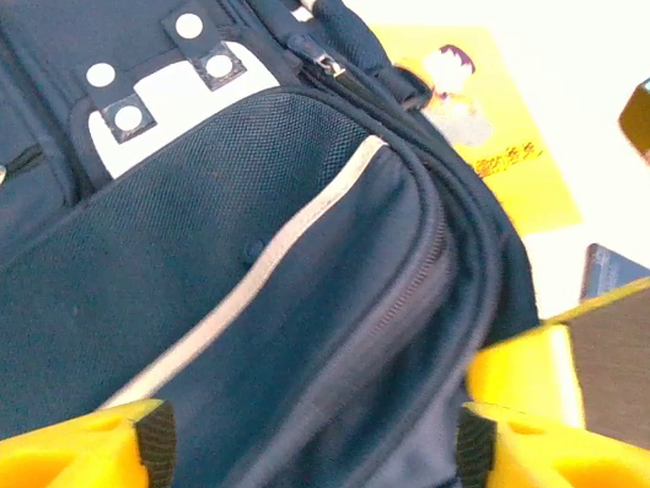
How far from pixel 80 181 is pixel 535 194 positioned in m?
0.343

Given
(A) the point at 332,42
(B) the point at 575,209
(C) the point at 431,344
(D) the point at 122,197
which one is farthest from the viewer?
(B) the point at 575,209

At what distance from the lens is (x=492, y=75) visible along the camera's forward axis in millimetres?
448

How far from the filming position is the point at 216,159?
231mm

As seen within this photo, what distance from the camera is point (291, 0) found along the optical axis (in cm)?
31.2

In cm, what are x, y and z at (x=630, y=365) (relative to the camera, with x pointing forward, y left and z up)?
(12.7, -8.0, -3.2)

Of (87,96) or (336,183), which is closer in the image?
(336,183)

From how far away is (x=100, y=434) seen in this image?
0.074 metres

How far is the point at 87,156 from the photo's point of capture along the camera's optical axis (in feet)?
0.820

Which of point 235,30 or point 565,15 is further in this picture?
point 565,15

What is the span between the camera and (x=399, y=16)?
1.460 feet

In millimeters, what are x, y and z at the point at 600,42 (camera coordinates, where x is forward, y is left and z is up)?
(511, -288, 211)

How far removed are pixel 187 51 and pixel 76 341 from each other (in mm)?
176

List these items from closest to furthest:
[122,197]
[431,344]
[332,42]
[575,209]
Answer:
[431,344], [122,197], [332,42], [575,209]

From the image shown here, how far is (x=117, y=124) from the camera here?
26.0cm

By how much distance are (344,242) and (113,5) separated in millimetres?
224

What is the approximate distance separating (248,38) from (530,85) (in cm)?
29.4

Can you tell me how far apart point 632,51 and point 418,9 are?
24.8 cm

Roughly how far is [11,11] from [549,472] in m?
0.338

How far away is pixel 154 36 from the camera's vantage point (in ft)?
0.944

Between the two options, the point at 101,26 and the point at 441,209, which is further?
the point at 101,26

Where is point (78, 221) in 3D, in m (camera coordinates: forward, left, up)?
(0.225, 0.119, 0.011)

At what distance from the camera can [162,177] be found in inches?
9.05
